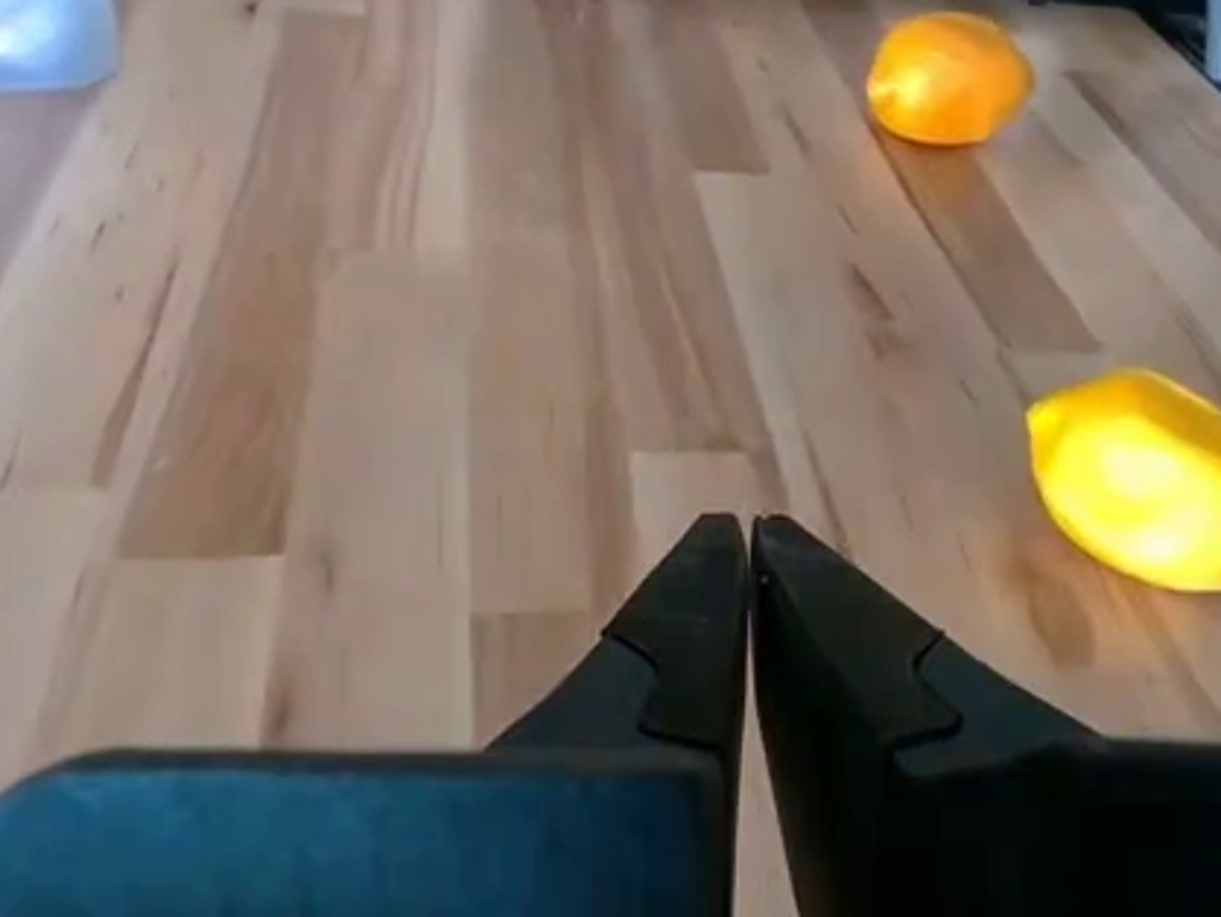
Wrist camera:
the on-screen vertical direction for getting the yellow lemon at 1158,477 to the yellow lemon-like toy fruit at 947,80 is up
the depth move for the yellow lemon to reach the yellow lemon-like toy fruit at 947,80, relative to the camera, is farther
